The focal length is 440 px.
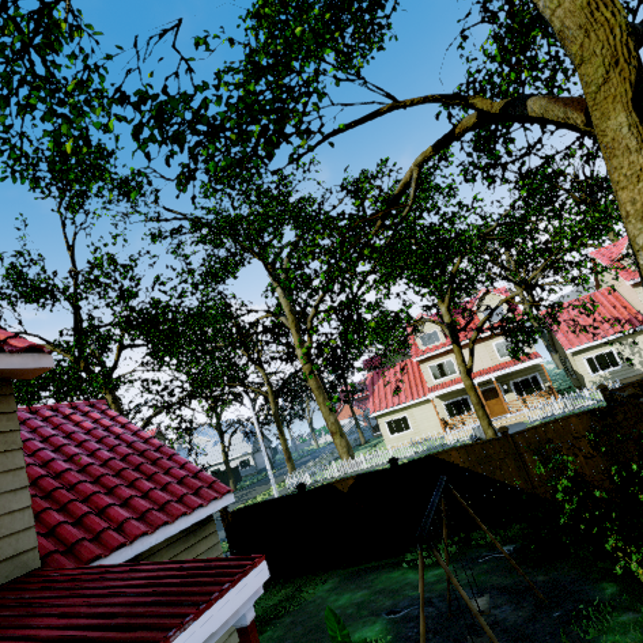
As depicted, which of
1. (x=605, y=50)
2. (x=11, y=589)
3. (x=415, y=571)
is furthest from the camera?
(x=415, y=571)

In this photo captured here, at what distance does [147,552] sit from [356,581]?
5.96 metres

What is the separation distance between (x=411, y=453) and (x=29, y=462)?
2689 centimetres

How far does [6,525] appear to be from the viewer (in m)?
5.14

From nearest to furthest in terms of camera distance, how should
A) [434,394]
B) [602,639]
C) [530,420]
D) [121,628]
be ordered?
[121,628] < [602,639] < [530,420] < [434,394]

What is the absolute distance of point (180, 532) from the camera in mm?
9074

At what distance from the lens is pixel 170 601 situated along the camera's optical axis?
3.58 m

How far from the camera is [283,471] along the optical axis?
53567 millimetres

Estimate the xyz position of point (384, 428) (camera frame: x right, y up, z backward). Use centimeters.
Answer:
(499, -880, -3635)

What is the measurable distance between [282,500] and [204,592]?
10.7 metres

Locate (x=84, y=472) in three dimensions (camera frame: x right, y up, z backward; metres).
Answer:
(-4.82, -3.06, -8.62)

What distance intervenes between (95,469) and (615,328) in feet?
111

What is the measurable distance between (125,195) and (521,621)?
39507mm

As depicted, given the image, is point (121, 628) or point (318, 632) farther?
point (318, 632)

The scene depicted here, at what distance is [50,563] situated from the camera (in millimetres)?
6137

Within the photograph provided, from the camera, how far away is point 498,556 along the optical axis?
34.1ft

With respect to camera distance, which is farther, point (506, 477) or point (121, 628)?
point (506, 477)

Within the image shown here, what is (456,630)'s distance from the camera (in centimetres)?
807

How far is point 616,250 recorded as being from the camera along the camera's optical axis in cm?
3234

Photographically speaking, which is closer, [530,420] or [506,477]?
[506,477]

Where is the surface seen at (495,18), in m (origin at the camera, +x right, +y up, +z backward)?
(2.55, 4.48, -6.49)

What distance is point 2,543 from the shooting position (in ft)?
16.5

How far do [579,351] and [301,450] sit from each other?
2178 inches
